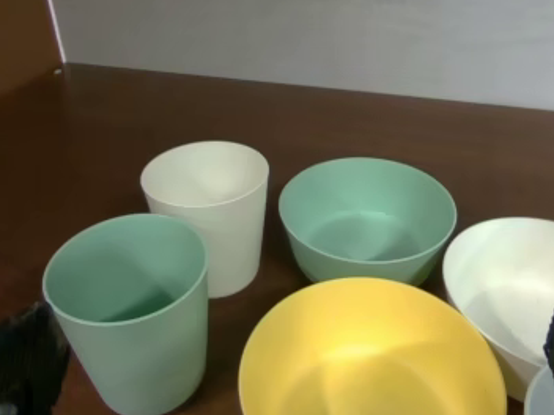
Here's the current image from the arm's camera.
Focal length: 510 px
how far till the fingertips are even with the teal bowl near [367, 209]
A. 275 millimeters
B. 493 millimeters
A
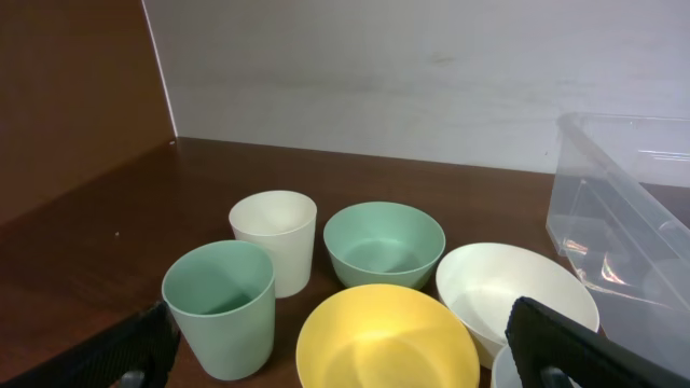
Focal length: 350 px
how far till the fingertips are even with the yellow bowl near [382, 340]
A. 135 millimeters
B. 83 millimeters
A
